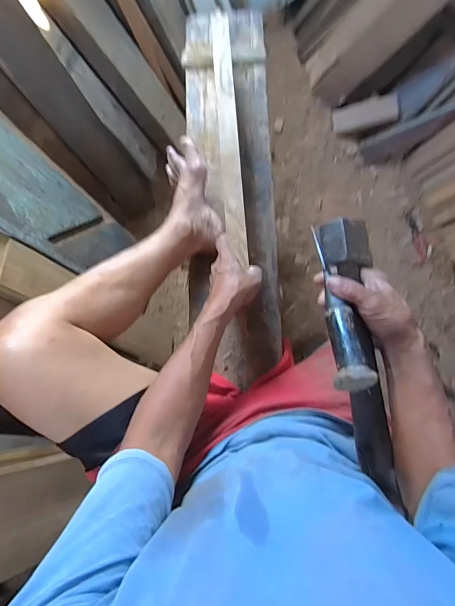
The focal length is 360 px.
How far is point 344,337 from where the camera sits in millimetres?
445

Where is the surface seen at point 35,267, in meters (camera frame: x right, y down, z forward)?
(-0.394, -0.073, 0.722)

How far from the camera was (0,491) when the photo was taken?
62.8cm

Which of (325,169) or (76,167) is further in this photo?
(325,169)

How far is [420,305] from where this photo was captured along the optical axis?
4.389 ft

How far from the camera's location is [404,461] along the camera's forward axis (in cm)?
46.5

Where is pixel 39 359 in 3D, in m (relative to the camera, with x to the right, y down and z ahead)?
(-0.239, 0.071, 0.453)

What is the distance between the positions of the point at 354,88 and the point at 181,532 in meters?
1.453

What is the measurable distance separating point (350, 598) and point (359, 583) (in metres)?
0.016

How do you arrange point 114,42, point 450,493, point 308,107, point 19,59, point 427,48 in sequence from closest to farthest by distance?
point 450,493, point 19,59, point 114,42, point 427,48, point 308,107

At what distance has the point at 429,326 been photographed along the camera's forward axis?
1.333 m

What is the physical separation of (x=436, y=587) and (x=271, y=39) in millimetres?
1662

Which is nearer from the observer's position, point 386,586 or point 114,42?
point 386,586

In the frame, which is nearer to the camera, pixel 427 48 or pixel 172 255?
pixel 172 255

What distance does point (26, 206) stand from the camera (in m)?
0.714

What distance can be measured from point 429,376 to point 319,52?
1.363 metres

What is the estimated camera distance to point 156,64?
3.418ft

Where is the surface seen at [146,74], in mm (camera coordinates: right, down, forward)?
(-241, -676, 1029)

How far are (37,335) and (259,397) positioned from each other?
0.337m

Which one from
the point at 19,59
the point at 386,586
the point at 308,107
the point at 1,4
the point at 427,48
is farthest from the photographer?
the point at 308,107

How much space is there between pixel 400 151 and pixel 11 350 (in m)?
1.432

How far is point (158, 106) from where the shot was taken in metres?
1.086

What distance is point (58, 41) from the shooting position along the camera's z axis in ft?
2.744
